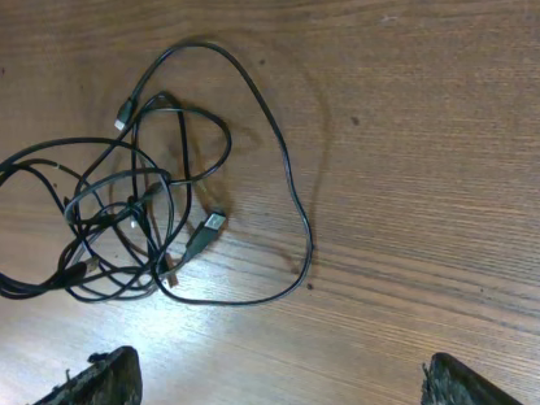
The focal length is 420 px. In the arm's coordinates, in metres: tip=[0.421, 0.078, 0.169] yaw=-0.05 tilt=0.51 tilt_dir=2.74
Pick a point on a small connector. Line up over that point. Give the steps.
Small connector: at (125, 113)
Going straight down, the gripper lands at: (429, 208)
Offset right in the image ≈ -0.238 m
Offset up in the image ≈ 0.051 m
Image right, in the arm's axes = (cos(yaw), sin(yaw)) = (cos(-0.05), sin(-0.05)) = (0.999, -0.050)
Image up, in the arm's axes = (-sin(yaw), cos(yaw)) = (0.050, 0.999)
Move = offset right × image right + offset up × image up = -0.238 × (0.999, -0.050) + 0.051 × (0.050, 0.999) = (-0.235, 0.063) m
Target = tip + move = (0.421, 0.078) + (-0.235, 0.063) = (0.186, 0.141) m
Length of the move = √((-0.235)² + 0.063²) = 0.243 m
Lined up before moving (within 0.02 m)? 0.243 ≥ 0.02, so no
